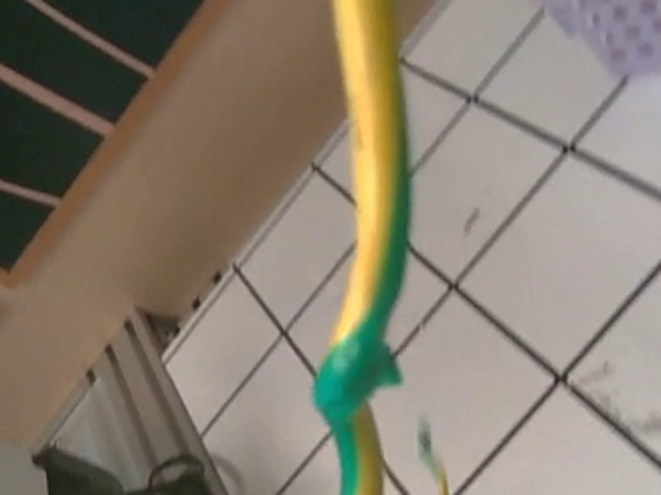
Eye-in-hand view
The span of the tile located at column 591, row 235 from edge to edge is 9.3 centimetres.
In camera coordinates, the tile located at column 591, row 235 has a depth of 41.4 centimetres.
